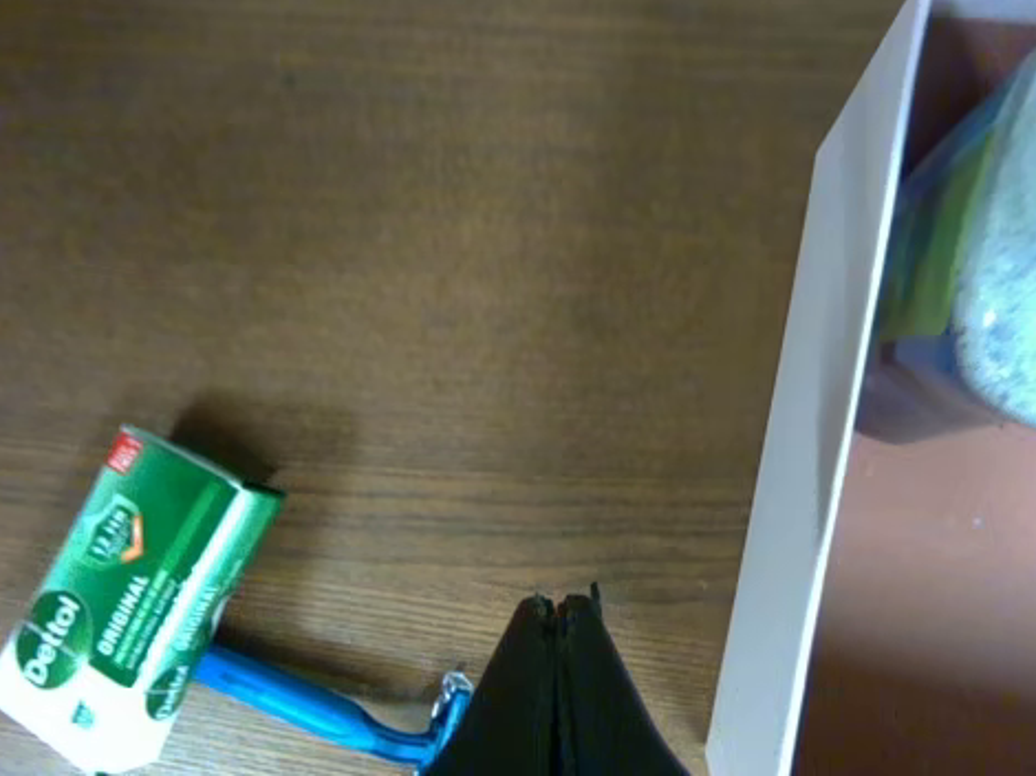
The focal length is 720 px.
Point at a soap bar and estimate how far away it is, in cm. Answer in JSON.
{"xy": [133, 624], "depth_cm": 20.0}
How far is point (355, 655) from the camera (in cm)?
23.0
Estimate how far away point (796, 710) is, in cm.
12.6
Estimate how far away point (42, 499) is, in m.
0.250
